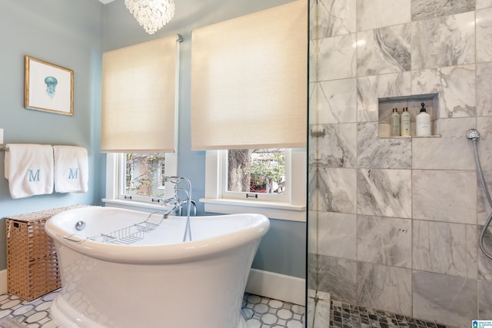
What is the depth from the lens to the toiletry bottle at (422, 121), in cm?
143.0
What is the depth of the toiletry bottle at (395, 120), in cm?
150.8
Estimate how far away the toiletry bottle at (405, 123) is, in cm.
147.8
